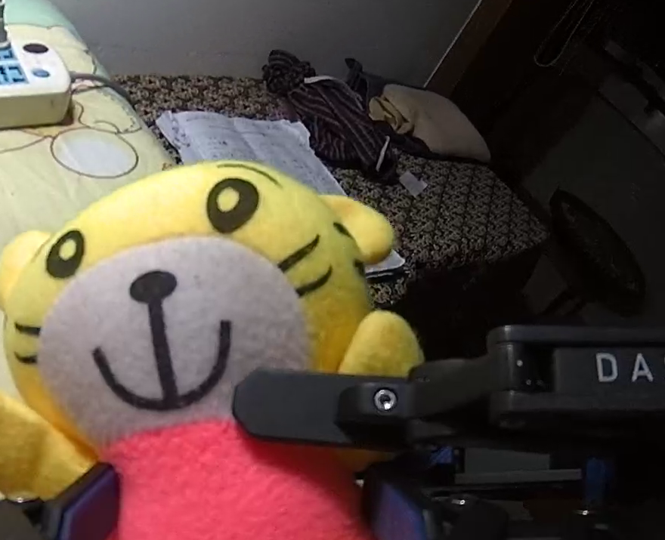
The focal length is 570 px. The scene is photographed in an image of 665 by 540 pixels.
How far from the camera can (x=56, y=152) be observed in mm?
361

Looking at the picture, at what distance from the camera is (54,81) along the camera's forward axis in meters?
0.365

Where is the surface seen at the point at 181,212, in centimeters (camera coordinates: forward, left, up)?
(14.2, 3.8, 1.5)

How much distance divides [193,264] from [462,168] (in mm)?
994

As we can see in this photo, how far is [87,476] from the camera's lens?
0.116 metres

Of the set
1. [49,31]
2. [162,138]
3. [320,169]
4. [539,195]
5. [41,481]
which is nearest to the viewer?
[41,481]

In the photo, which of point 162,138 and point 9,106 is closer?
point 9,106

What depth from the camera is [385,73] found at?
3.730ft

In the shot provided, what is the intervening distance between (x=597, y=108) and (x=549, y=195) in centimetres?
45.7

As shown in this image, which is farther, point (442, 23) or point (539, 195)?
point (539, 195)

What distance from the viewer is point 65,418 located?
0.438 ft

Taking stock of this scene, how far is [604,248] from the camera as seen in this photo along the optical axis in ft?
6.640

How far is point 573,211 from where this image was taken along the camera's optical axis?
2.103 meters

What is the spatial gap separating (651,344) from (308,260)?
8.6cm

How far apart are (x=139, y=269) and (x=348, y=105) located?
2.422 feet

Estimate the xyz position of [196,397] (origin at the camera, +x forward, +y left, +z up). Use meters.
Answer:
(0.132, 0.033, -0.031)

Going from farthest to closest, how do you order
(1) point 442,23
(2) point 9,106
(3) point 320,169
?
(1) point 442,23
(3) point 320,169
(2) point 9,106

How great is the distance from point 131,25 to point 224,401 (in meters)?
0.682

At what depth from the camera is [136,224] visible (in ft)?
0.457

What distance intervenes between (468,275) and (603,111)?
170.5 centimetres

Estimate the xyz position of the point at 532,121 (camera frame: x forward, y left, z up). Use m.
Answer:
(2.302, -0.882, 0.655)

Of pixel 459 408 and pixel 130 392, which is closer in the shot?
pixel 459 408

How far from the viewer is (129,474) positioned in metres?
0.129
